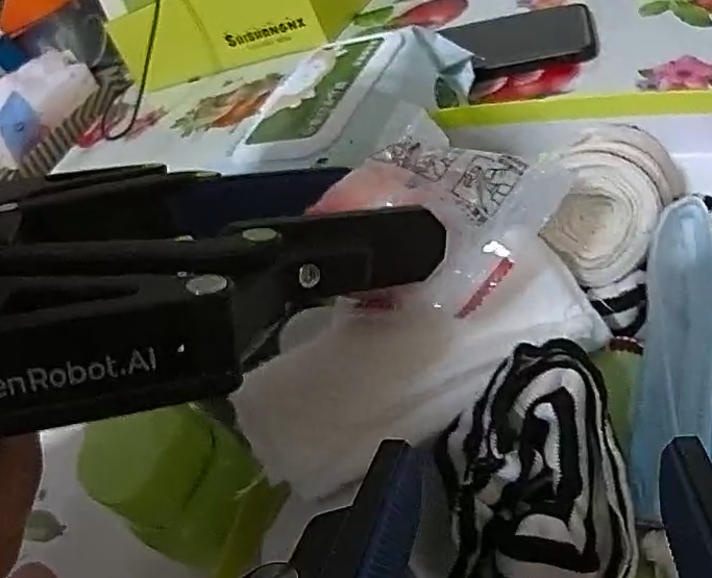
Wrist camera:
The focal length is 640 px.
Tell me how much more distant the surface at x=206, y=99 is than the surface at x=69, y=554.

29.2 centimetres

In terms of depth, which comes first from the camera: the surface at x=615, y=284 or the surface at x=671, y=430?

the surface at x=671, y=430

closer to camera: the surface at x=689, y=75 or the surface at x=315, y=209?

the surface at x=315, y=209

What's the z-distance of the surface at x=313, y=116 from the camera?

29.0 centimetres

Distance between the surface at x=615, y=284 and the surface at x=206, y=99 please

46.7 centimetres

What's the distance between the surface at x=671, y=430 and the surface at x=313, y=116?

21.4 centimetres

